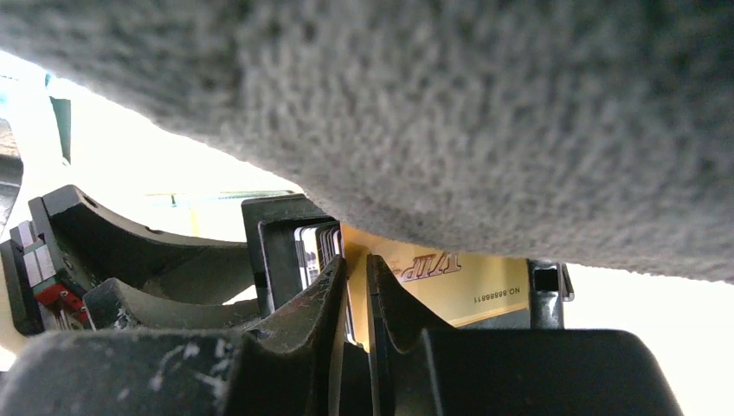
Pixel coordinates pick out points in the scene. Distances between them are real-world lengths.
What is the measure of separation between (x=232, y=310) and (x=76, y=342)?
134mm

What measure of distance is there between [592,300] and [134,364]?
8.01 inches

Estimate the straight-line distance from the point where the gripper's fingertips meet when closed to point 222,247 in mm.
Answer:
95

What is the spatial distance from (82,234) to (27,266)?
0.03 metres

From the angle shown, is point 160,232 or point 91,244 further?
point 160,232

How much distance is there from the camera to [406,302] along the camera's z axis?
0.313 ft

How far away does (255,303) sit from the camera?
0.17 m

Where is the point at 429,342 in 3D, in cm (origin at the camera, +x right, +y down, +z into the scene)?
(0.6, 1.4, 3.8)

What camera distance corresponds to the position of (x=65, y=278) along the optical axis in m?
0.12

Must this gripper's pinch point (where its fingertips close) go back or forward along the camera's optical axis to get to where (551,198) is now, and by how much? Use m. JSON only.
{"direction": "back", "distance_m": 0.090}

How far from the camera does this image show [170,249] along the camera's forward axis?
185mm

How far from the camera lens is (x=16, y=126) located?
0.31 m

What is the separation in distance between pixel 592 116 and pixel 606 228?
2.4 cm

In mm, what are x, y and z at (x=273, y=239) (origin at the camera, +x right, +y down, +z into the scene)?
(-39, 12, 158)

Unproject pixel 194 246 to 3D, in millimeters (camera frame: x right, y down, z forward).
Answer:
(-90, 19, 194)

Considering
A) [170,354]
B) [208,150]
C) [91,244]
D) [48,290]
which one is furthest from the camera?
[208,150]

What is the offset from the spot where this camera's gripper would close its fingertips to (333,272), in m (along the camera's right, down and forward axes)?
(-0.007, 0.000, -0.026)

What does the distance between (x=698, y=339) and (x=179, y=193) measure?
322mm

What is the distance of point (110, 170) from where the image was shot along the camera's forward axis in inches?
12.11

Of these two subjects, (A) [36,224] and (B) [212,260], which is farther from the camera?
(B) [212,260]

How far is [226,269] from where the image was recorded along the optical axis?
0.21 meters

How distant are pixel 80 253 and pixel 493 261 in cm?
17.5

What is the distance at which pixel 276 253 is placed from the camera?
159 millimetres

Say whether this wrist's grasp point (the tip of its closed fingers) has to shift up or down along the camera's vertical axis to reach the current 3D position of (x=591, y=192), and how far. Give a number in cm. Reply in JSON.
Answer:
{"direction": "up", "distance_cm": 2.3}

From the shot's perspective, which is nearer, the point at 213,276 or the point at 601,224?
the point at 601,224

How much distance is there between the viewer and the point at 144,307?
120mm

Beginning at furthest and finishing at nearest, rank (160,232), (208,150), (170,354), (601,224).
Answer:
(208,150), (160,232), (601,224), (170,354)
